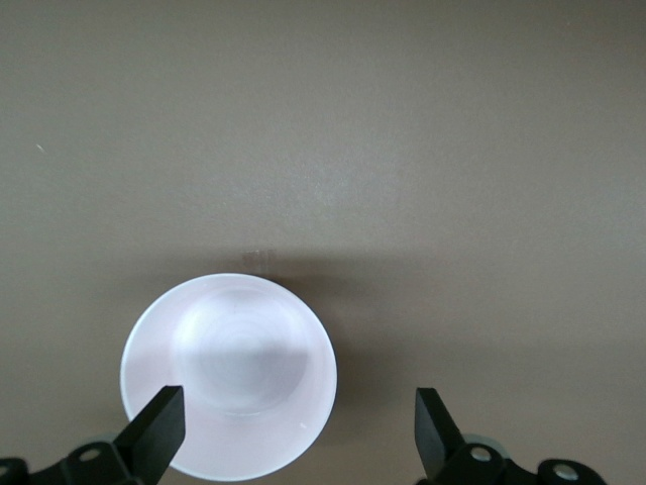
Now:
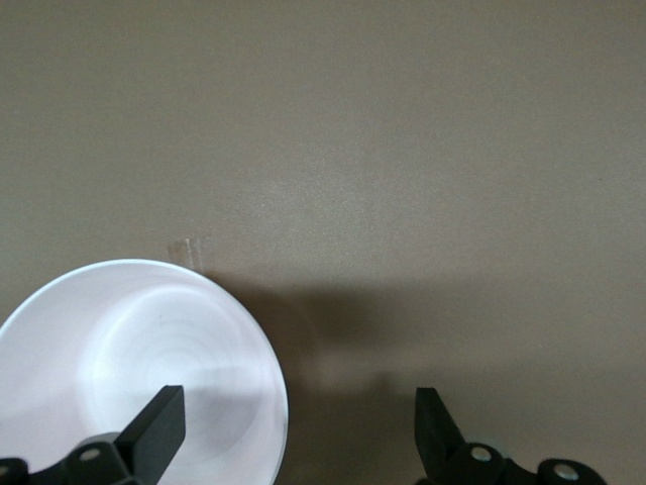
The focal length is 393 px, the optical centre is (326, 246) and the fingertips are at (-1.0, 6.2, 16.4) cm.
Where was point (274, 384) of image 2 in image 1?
[319, 352]
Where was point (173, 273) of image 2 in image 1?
[246, 280]
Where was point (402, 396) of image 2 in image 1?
[410, 356]
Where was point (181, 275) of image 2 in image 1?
[252, 281]
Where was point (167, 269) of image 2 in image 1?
[242, 278]
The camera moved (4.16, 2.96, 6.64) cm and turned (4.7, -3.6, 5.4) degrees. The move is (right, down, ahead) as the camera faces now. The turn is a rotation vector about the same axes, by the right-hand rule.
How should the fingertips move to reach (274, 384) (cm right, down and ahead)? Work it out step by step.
Same point in image 1: (319, 352)
Lens distortion: small
Without the rotation = (319, 352) rotated by (-4.7, 3.6, -5.4) degrees = (356, 387)
Shift in x = 356 - 274 = 82 px
Pixels from centre = 356 - 326 = 30 px
Depth = (focal length × move right - pixels from centre × move ahead) / shift = (393 × 4.16 - 30 × 6.64) / 82 = (1634.88 - 199.2) / 82 = 1435.68 / 82 = 17.5 cm
Right of the camera = (x - centre x) × depth / focal length = (274 - 326) × 17.5 / 393 = -2.3 cm
Down from the camera = (y - centre y) × depth / focal length = (384 - 246) × 17.5 / 393 = 6.1 cm
Offset = (right, down, depth) - fingertips = (-2.3, 6.1, 17.5) - (-1.0, 6.2, 16.4) = (-1.3, -0.1, 1.1) cm
Would the fingertips close on that exact spot? maybe
